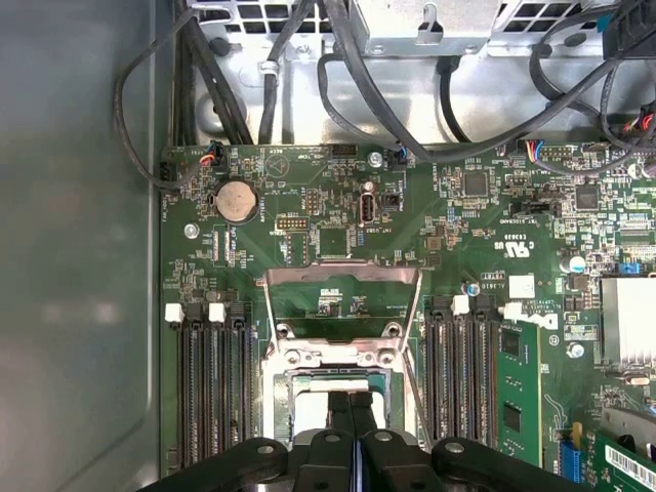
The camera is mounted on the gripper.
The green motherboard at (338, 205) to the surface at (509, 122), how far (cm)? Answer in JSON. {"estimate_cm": 10.8}
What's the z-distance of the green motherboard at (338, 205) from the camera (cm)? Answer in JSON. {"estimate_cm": 20.8}
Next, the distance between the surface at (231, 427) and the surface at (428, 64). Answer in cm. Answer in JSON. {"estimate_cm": 22.1}
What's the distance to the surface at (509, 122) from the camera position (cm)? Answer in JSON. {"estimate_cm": 22.5}
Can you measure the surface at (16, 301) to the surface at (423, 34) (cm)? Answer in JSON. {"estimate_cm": 14.6}
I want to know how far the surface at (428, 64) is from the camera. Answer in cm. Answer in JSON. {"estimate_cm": 22.6}
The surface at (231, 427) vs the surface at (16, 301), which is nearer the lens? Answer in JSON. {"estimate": "surface at (16, 301)"}
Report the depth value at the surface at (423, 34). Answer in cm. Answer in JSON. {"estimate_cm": 13.1}
